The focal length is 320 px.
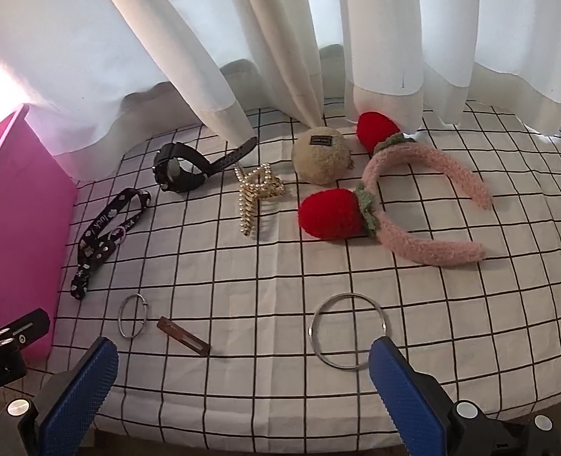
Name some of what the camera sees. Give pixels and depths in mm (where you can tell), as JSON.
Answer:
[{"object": "thicker silver ring bangle", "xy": [350, 294]}, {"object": "beige plush ball", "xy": [321, 155], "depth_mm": 338}, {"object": "round table", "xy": [498, 322], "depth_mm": 249}]

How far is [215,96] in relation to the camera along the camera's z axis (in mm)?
348

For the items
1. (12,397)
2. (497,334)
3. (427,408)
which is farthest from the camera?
(12,397)

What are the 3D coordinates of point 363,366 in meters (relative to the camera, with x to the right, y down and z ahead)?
(0.077, 0.121, 0.256)

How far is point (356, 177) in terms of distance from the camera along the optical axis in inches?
14.32

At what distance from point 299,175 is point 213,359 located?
0.727 feet

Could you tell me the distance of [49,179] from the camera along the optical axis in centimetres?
37.4

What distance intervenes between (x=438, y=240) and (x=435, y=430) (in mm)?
279

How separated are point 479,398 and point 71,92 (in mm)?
602

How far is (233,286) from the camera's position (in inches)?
12.46

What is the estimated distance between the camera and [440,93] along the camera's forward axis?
1.179 ft

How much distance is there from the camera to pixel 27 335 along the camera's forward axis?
0.14 m

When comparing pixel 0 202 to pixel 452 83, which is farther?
pixel 452 83

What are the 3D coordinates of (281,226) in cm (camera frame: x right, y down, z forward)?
(0.1, -0.1, 34.3)

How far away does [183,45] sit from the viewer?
0.28m

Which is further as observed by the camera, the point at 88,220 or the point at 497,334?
the point at 88,220

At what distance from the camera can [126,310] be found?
1.057 feet

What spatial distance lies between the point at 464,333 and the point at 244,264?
237 mm
